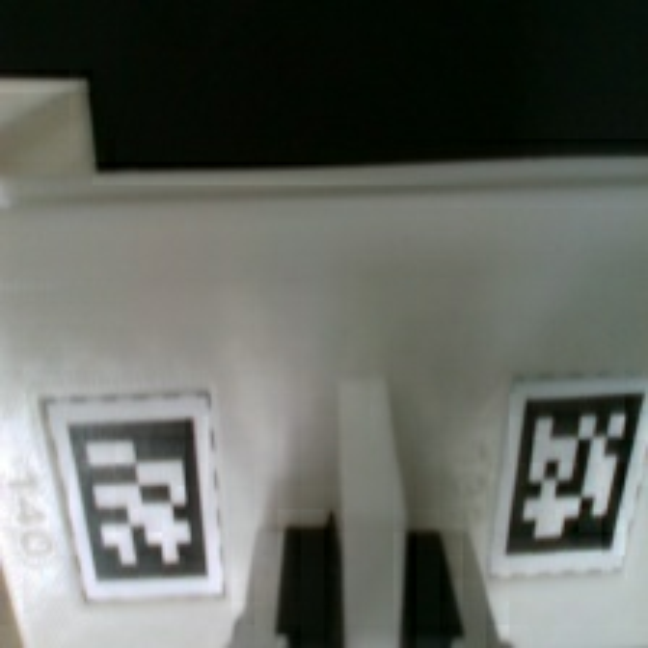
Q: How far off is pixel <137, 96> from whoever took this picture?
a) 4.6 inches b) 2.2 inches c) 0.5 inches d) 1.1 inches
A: a) 4.6 inches
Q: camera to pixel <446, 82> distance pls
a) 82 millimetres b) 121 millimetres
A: b) 121 millimetres
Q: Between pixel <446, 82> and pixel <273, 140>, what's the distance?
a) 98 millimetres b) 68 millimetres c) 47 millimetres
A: c) 47 millimetres
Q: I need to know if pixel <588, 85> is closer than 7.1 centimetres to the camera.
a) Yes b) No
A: b) No
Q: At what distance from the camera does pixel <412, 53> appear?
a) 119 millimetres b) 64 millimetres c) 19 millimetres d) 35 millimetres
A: a) 119 millimetres
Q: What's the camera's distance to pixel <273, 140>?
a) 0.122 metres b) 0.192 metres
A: a) 0.122 metres
